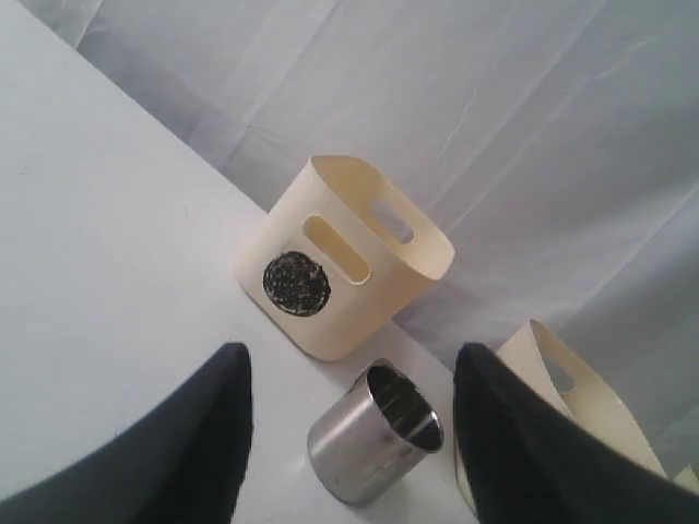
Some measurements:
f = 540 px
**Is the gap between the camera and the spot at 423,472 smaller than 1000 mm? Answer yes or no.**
Yes.

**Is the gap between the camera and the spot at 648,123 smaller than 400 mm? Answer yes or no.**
No.

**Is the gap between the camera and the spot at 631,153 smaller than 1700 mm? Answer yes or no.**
Yes.

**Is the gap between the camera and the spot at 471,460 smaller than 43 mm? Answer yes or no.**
No.

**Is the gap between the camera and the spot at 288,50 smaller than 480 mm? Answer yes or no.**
No.

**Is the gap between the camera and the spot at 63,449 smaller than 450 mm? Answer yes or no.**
Yes.

